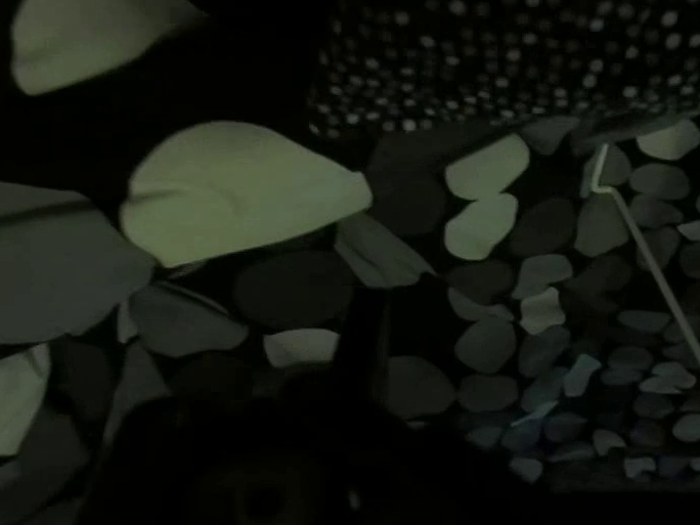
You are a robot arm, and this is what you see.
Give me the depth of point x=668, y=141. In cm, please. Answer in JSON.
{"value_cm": 48}
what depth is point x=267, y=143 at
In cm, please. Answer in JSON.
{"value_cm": 33}
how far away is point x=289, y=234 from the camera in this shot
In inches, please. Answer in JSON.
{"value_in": 15}
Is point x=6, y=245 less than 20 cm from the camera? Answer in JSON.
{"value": false}
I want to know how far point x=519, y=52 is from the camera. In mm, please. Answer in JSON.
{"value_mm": 207}
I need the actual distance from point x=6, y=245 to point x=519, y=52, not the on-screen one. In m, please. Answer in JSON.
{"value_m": 0.26}
